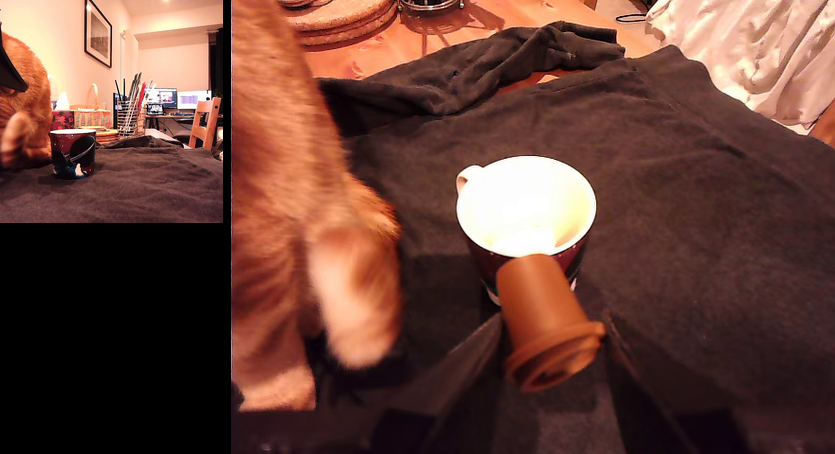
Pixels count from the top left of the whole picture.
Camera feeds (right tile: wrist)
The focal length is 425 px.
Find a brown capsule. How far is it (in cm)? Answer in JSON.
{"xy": [546, 327], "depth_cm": 11.2}
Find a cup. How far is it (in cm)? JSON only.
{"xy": [524, 210], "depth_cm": 29.3}
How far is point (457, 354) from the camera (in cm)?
10.0
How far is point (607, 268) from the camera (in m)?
0.312
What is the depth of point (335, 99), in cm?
39.4
